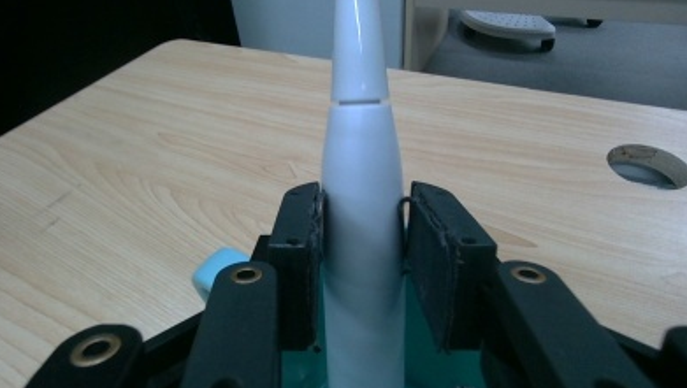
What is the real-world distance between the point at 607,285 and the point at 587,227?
0.042 m

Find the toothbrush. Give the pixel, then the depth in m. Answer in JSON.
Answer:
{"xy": [361, 137], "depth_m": 0.093}

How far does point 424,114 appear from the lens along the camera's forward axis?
342 millimetres

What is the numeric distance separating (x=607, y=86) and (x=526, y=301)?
1.519 meters

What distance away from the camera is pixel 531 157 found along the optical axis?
0.293 metres

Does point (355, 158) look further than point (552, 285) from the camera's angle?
Yes

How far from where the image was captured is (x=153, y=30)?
3.766 ft

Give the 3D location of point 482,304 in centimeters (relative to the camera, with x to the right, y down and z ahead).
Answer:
(2.7, 2.1, 7.4)

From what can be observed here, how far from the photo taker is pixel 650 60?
137.3 centimetres

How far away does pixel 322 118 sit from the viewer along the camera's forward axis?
1.152 feet

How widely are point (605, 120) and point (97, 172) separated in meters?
0.429

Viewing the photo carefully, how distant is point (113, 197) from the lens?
0.970ft

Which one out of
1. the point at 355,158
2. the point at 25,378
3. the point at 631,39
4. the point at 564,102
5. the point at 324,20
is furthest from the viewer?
the point at 631,39

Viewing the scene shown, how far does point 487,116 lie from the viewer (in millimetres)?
334

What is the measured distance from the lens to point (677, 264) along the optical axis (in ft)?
0.721

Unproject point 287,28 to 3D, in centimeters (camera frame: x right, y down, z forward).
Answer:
(-20.2, -59.1, 135.0)

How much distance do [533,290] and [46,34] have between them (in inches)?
46.36

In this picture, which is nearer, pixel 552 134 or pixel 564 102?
pixel 552 134
